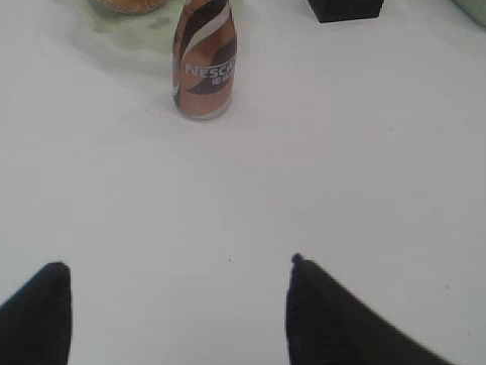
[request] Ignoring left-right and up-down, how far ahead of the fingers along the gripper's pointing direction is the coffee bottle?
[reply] 32.6 centimeters
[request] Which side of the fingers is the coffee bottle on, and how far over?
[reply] right: 2.5 centimeters
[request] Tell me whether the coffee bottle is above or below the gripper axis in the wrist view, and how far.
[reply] up: 1.2 centimeters
